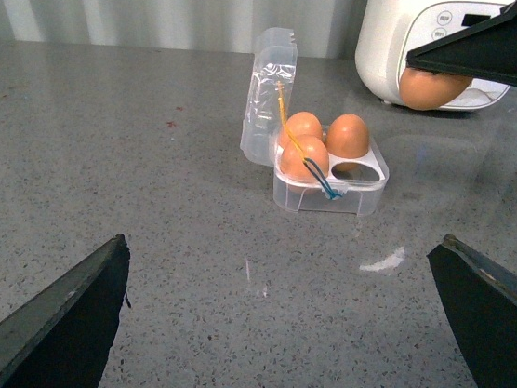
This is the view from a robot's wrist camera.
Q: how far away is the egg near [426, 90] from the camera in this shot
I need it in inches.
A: 9.0
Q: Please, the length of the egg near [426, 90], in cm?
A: 3.6
